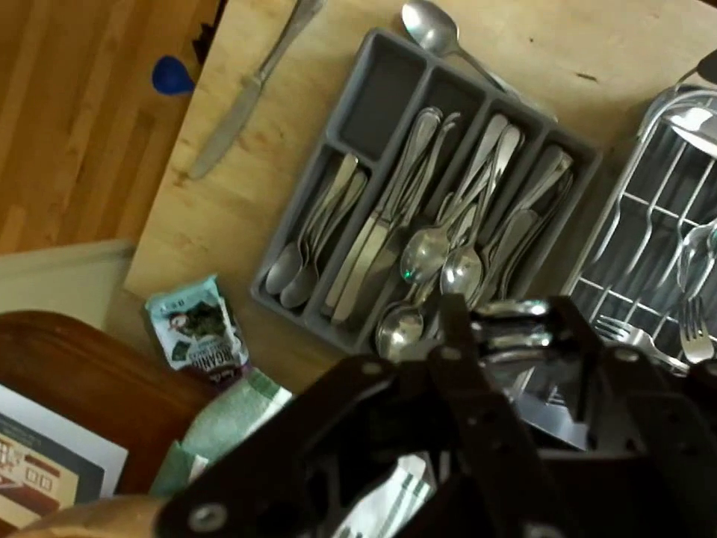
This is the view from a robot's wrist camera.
Of point (x=450, y=338) and the loose knife near (x=240, y=115), the camera is farther from the loose knife near (x=240, y=115).
In this image, the depth of the snack packet near (x=195, y=329) is roughly 62.7 cm.
The distance from the camera to point (x=559, y=472) is 8.8 cm.
The camera's distance to point (x=91, y=403) comes out to 52.7 cm.
The loose knife near (x=240, y=115) lies at a distance from the snack packet near (x=195, y=329) of about 24.1 cm.
